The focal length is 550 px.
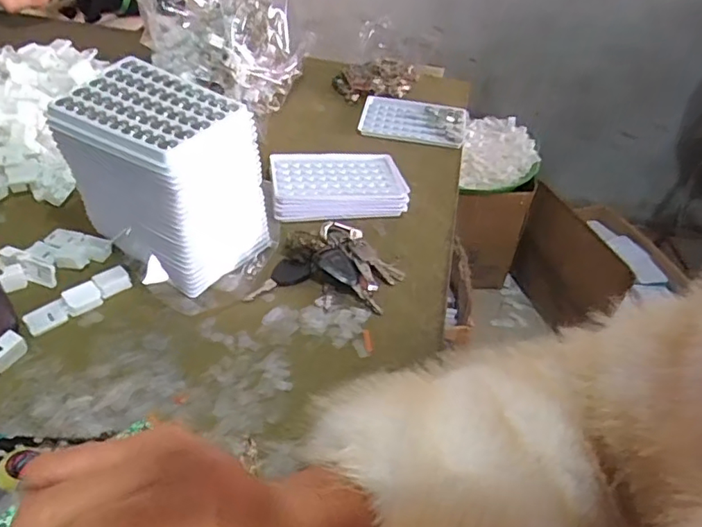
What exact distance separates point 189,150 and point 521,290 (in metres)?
1.202

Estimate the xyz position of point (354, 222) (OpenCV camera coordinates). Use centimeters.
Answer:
(0.3, -4.1, 53.7)

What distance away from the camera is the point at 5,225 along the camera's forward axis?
19.67 inches

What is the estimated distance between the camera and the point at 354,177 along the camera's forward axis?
55.5cm

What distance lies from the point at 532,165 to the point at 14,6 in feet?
3.493

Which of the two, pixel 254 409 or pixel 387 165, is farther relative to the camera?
pixel 387 165

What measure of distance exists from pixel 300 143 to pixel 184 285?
12.07 inches

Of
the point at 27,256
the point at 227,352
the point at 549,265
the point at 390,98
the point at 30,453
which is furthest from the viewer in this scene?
the point at 549,265

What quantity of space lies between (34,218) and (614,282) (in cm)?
130.3

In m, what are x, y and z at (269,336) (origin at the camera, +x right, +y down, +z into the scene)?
(-0.062, 0.056, 0.417)

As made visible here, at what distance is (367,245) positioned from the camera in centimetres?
48.7

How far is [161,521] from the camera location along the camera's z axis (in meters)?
0.179

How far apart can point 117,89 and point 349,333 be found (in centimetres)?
26.0

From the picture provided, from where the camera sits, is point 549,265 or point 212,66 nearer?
point 212,66

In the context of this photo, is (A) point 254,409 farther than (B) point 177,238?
No

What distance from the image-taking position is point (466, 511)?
247 millimetres

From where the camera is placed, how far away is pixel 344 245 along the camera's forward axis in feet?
1.560

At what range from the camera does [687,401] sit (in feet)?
0.827

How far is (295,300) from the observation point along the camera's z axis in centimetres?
45.0

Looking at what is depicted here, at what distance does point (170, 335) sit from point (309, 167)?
0.776 ft

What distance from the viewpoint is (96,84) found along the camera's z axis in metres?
0.424

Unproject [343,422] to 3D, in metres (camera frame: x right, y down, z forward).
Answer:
(-0.004, 0.084, 0.288)

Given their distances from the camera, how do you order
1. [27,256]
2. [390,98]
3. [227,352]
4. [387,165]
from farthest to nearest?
[390,98]
[387,165]
[27,256]
[227,352]
